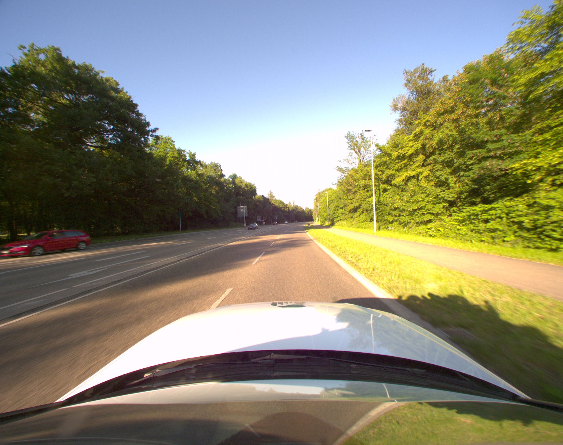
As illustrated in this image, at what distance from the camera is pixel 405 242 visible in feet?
42.5

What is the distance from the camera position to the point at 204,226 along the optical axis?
49883mm

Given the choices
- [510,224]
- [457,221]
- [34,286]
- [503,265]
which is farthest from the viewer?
[457,221]

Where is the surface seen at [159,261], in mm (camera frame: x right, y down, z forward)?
(-5385, 1684, 9008)

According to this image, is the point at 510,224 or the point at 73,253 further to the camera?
the point at 73,253

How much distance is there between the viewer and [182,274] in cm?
644

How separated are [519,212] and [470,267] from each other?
390 cm

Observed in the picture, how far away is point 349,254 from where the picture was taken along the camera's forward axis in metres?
9.89

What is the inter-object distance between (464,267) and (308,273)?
488 centimetres

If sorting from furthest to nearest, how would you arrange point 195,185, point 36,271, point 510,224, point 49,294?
point 195,185, point 510,224, point 36,271, point 49,294

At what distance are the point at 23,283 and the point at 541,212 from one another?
17.0 meters

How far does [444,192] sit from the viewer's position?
569 inches

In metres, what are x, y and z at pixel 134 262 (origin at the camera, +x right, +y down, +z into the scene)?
(-6.32, 1.70, 8.85)

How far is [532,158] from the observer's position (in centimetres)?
802

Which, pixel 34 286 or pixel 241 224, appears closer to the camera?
pixel 34 286

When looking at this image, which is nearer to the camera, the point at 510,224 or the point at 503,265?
the point at 503,265

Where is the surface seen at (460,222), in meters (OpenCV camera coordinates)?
(10.72, 0.08, 12.93)

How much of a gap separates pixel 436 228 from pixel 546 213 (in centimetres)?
644

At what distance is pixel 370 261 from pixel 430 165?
16.1 meters

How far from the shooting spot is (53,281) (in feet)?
19.7

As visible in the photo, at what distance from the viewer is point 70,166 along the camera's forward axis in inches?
685

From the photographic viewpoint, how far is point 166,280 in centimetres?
592

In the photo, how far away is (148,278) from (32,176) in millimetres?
17082
